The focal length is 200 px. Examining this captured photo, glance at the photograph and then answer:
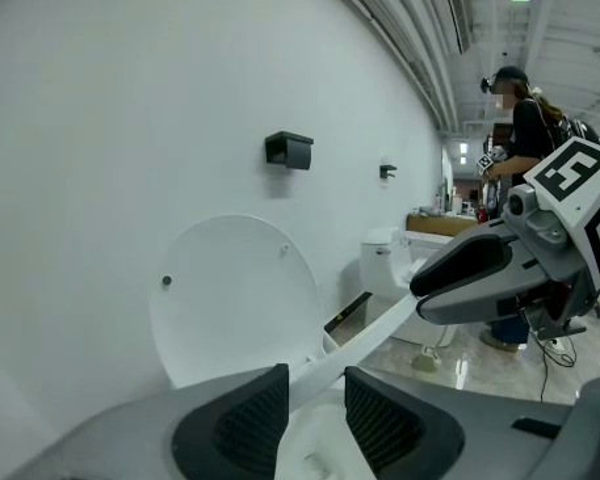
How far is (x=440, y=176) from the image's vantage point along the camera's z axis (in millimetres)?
3946

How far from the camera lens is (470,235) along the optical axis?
158 mm

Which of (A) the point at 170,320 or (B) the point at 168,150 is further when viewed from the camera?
(B) the point at 168,150

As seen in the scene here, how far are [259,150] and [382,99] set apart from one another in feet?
4.79

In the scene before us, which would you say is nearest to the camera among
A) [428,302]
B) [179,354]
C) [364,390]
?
[364,390]

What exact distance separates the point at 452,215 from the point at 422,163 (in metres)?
1.09

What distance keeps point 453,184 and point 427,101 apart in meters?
3.58

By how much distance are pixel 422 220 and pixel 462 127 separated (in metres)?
3.33

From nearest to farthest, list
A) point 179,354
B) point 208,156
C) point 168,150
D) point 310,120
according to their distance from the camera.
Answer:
point 179,354
point 168,150
point 208,156
point 310,120

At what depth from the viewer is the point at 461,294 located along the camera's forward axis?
4.57 inches

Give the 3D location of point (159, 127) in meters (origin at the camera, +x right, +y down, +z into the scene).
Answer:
(-0.413, -0.344, 0.501)

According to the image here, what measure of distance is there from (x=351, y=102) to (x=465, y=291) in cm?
143.1

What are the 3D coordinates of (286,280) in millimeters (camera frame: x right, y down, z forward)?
(-32, 94, 460)

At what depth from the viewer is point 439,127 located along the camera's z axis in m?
3.53

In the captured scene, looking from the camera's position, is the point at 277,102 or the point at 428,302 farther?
the point at 277,102

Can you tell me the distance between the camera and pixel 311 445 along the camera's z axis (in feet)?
1.26

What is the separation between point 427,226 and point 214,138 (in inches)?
87.43

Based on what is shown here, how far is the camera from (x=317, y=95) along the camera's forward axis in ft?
3.11

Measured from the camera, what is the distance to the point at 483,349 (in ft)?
2.61

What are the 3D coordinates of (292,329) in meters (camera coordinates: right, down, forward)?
(-0.021, 0.219, 0.452)

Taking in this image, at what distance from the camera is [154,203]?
519mm

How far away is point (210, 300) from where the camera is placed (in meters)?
0.36

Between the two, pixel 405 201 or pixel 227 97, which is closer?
pixel 227 97
